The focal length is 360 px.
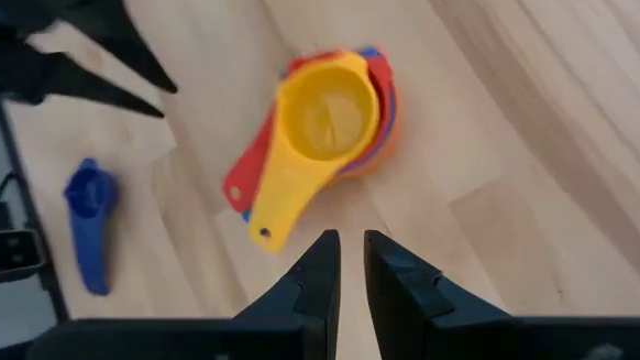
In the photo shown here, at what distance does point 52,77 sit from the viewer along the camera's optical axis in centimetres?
17.6

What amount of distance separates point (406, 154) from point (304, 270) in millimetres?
209

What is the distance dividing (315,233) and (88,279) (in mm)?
236

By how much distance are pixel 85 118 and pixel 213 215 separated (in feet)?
0.641

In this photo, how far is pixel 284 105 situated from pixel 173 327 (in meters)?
0.204

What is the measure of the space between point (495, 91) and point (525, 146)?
0.044 m

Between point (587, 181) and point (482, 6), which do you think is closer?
point (587, 181)

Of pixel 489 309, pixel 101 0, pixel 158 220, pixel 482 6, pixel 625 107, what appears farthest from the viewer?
pixel 158 220

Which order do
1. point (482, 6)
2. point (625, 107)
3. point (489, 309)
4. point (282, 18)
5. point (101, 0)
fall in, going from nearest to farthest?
point (489, 309) → point (101, 0) → point (625, 107) → point (482, 6) → point (282, 18)

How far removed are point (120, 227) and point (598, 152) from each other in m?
0.406

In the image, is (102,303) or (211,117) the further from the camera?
(102,303)

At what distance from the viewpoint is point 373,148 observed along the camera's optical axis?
0.724 feet

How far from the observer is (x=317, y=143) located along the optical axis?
23.6 cm

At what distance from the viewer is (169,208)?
336 mm

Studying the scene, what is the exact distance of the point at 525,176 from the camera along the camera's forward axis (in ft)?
0.799

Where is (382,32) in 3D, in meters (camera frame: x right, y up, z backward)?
(0.050, 0.118, -0.284)

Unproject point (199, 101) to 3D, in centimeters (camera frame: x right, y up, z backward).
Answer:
(-11.3, 7.3, -33.4)

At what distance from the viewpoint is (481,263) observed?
0.248 metres

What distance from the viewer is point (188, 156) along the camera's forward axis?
0.334 metres

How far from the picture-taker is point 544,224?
0.237m

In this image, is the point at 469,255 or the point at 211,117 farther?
the point at 211,117

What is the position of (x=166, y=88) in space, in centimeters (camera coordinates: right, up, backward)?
(-10.3, 6.1, -23.8)

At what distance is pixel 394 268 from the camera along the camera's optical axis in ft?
0.260
